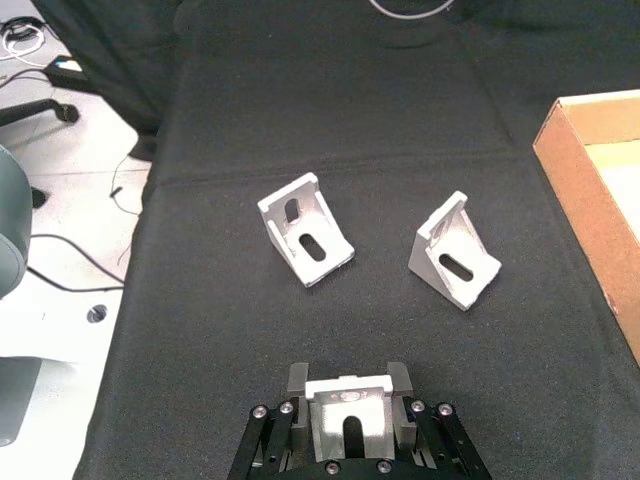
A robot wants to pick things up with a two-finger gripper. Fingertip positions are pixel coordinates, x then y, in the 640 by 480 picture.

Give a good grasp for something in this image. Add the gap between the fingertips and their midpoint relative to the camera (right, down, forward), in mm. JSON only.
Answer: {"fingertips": [[262, 261], [343, 209]], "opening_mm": 58, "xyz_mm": [-9, -4, 230]}

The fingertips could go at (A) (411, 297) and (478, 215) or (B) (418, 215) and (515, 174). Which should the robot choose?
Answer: A

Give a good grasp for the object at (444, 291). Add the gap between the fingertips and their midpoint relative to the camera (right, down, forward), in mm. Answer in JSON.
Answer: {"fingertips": [[405, 293], [473, 212]], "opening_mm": 68, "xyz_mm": [68, 6, 220]}

